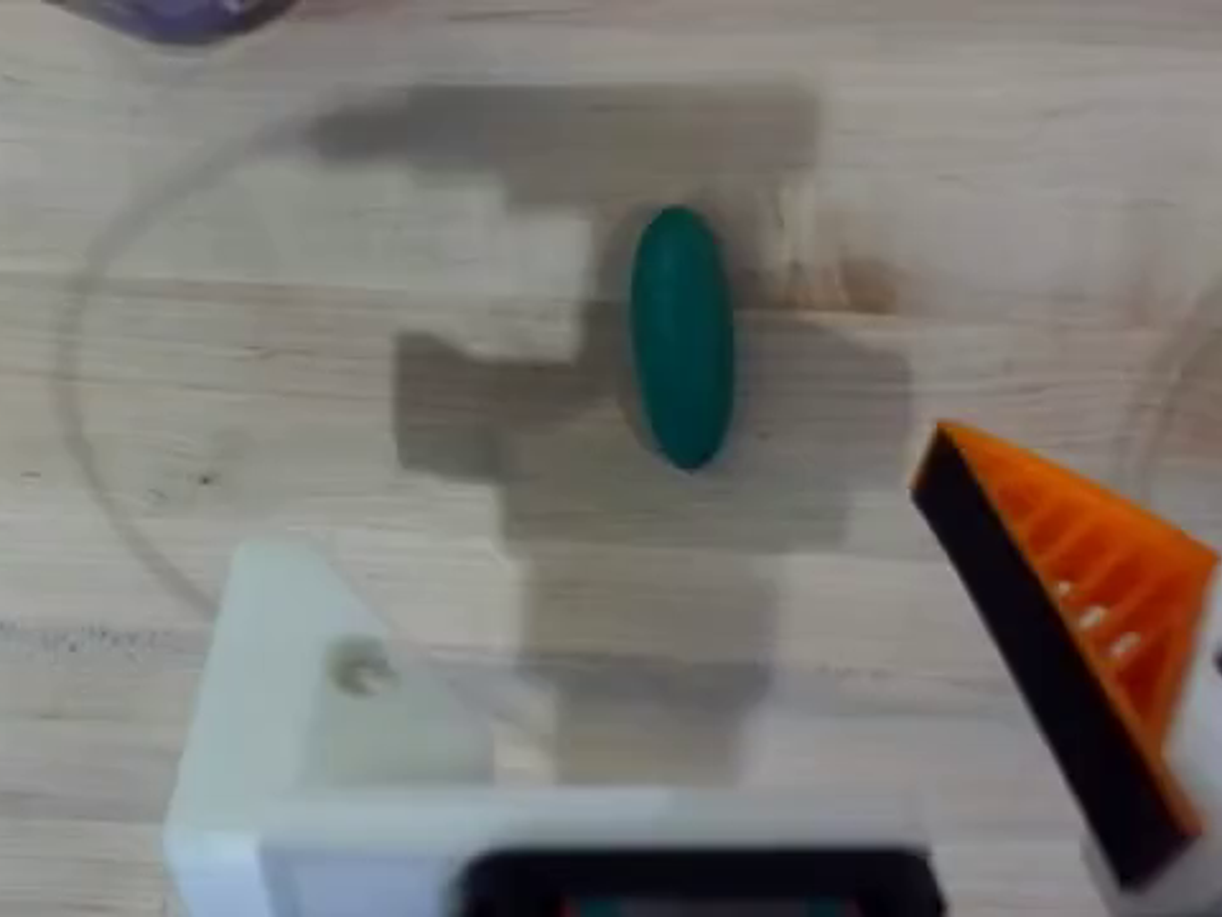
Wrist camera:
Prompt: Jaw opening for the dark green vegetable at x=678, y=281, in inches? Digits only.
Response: 1.3

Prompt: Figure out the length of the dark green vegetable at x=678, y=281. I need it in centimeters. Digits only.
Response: 8.8

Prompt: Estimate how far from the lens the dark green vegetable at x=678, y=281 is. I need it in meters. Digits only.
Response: 0.304

